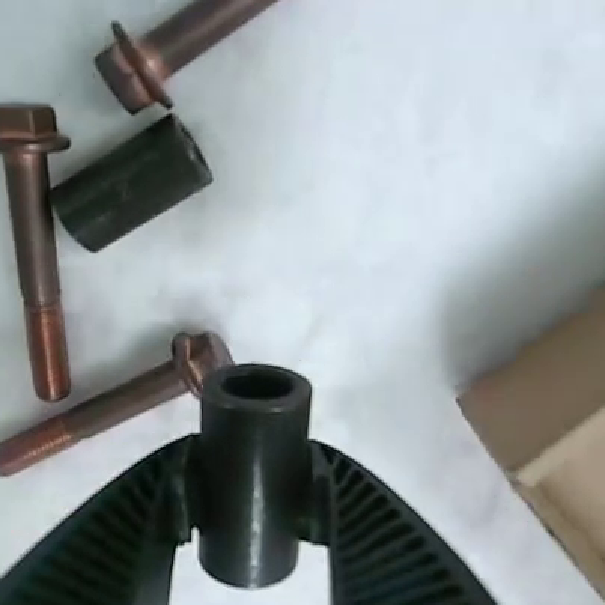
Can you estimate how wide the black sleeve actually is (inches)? 1.0 inches.
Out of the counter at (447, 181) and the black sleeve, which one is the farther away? The counter.
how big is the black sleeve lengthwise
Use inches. 1.6 inches.
